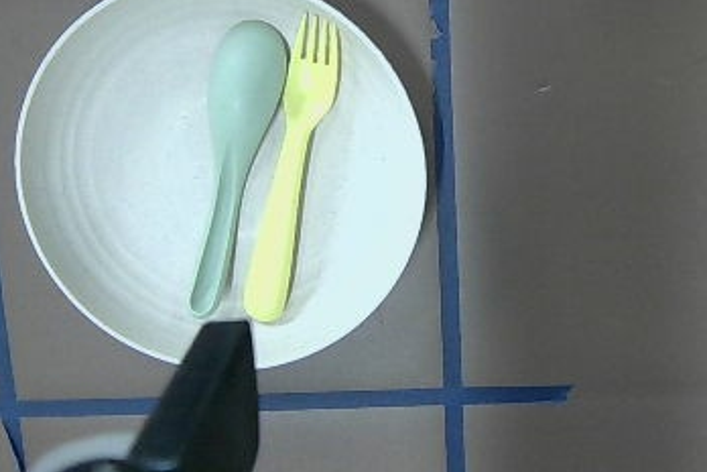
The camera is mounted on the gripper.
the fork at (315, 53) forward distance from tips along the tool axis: 0.306 m
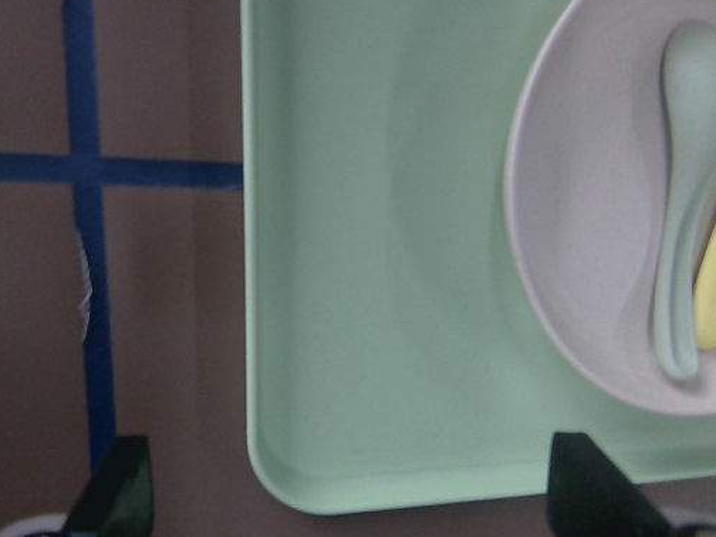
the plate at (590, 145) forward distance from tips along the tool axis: 0.120 m
